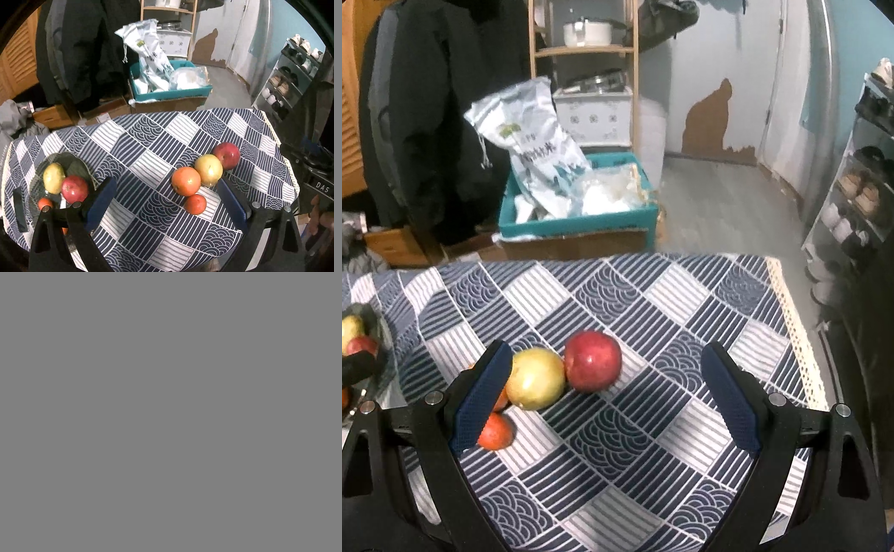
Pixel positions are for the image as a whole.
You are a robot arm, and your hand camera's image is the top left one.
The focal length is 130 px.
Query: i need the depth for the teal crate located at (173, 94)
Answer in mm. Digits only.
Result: 496
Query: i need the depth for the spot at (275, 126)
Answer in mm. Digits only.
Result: 867
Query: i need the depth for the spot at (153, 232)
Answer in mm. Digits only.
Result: 204
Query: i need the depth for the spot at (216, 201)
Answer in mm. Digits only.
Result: 267
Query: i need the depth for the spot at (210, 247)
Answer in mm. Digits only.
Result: 185
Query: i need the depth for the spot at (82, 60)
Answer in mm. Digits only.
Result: 344
